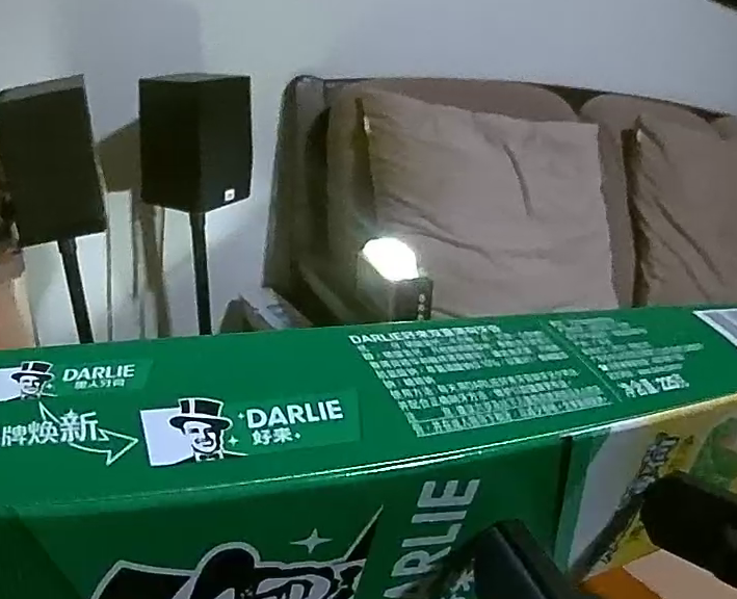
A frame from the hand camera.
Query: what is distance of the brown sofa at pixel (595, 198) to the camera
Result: 127 cm
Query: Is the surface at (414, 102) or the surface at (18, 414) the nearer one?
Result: The surface at (18, 414)
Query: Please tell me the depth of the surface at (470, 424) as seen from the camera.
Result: 11 cm
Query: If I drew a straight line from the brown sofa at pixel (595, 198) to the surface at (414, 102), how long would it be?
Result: 44 cm
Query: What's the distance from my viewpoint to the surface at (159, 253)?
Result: 120 cm
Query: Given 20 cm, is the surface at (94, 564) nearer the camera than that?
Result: Yes
